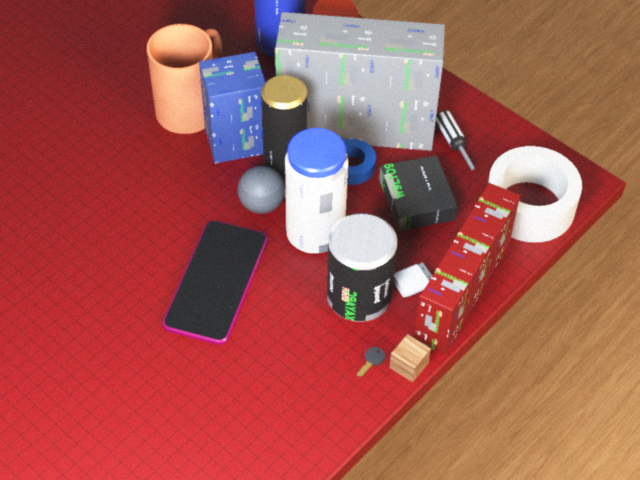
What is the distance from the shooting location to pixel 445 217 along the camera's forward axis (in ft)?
4.877

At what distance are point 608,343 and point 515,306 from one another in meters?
0.198

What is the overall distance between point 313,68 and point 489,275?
0.316 meters

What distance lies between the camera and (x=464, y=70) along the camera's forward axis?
295.8cm

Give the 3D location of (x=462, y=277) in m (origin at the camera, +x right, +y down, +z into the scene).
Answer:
(0.152, 0.040, 1.336)

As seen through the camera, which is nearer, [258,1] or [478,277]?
[478,277]

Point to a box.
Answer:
(466, 268)

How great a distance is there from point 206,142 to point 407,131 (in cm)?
25.1

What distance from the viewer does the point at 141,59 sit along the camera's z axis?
165.2 centimetres

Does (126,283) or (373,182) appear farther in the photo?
(373,182)

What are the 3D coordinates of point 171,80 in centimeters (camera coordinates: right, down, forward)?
(-17.8, -19.1, 150.0)

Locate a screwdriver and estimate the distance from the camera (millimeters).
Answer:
[453, 134], 1552 millimeters

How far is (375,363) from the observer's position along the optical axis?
1.373 metres

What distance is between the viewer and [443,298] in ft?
4.330

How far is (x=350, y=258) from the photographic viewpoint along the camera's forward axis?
1.325 meters

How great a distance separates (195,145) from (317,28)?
0.729ft

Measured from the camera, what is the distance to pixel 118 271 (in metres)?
1.446

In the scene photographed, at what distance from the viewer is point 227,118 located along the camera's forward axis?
4.879 ft

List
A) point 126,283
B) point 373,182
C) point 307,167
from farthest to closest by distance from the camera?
point 373,182 → point 126,283 → point 307,167
